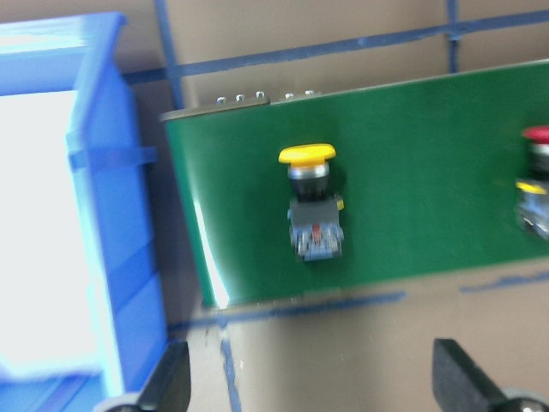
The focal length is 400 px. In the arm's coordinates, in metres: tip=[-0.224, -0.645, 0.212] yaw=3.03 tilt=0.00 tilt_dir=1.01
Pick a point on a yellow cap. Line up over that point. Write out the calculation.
Yellow cap: pixel (305, 154)
Where the gripper would land: (294, 260)
Error right in the image ≈ 0.009 m
Error up in the image ≈ 0.080 m
Image right, in the arm's axes = (cos(yaw), sin(yaw)) = (cos(3.03), sin(3.03)) = (-0.994, 0.111)
Image up, in the arm's axes = (-sin(yaw), cos(yaw)) = (-0.111, -0.994)
Move = error right * image right + error up * image up = 0.009 * (-0.994, 0.111) + 0.080 * (-0.111, -0.994) = (-0.018, -0.079) m
Target = tip + move = (-0.224, -0.645) + (-0.018, -0.079) = (-0.242, -0.724) m
Length of the move = sqrt((-0.018)^2 + (-0.079)^2) = 0.081 m
Lined up already (within 0.02 m)? 0.081 >= 0.02, so no
